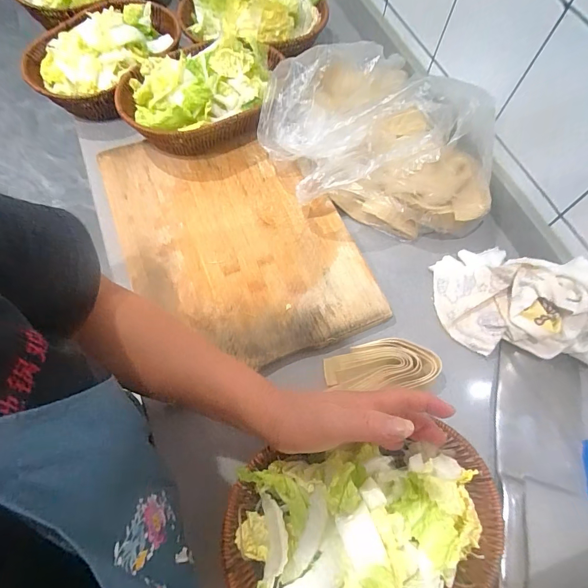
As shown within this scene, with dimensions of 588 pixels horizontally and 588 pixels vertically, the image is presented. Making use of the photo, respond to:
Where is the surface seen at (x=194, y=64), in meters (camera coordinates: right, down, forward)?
(-0.133, -0.308, 0.503)

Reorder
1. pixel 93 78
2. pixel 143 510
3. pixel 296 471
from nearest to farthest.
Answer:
pixel 143 510 < pixel 296 471 < pixel 93 78

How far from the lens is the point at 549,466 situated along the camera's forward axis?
15.76 inches

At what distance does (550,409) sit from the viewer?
1.407 ft

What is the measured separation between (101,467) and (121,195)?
1.347 ft

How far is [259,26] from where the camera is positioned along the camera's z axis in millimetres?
618

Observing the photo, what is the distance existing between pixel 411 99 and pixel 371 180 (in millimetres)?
103

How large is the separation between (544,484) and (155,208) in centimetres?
56.9

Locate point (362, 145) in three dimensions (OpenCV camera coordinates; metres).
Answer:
(0.087, -0.188, 0.476)

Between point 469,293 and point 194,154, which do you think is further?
point 194,154

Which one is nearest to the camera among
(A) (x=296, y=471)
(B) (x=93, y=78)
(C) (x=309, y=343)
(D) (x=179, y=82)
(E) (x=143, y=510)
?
(E) (x=143, y=510)

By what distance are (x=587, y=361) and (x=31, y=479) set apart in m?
0.515

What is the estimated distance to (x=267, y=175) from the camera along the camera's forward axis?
0.529 m

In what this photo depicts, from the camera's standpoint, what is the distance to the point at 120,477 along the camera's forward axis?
23.5 centimetres

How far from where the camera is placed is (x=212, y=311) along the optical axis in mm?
446

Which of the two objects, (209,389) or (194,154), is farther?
(194,154)

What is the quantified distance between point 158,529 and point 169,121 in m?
0.467

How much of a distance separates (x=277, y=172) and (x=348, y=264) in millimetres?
169

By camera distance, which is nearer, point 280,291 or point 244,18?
point 280,291

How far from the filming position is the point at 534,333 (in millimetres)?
422

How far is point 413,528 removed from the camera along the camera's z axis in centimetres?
31.3

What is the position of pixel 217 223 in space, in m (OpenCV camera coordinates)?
(-0.104, -0.096, 0.511)

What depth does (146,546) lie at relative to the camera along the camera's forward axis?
24.7 centimetres
